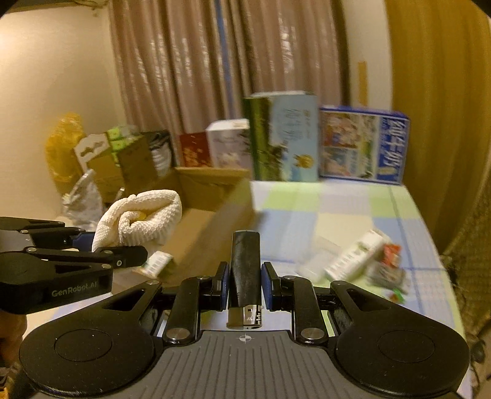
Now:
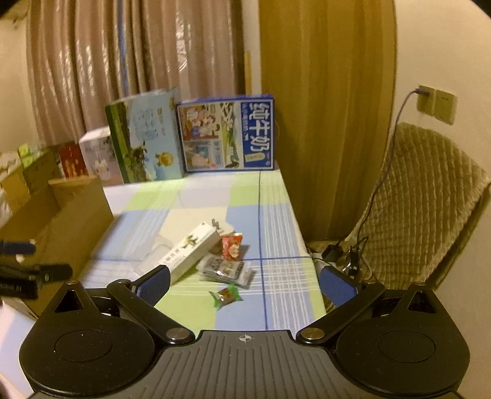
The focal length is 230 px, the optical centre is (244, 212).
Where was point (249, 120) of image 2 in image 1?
[387, 135]
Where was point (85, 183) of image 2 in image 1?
[230, 175]
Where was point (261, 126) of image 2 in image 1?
[397, 143]
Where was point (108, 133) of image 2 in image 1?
[245, 127]
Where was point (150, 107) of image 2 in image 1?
[296, 107]
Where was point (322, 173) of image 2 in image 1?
[432, 192]
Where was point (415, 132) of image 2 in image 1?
out of view
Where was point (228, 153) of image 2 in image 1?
[364, 163]
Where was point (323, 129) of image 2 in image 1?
[438, 151]
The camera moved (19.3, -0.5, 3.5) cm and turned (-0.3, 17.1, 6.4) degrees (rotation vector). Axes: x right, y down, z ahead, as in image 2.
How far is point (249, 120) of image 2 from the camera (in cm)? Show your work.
Match in image 1: (387, 135)
Lens distortion: too large to triangulate
Depth by eye ≈ 60.4 cm
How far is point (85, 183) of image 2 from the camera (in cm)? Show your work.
Match in image 1: (230, 175)
Lens distortion: too large to triangulate
Depth by eye ≈ 45.7 cm
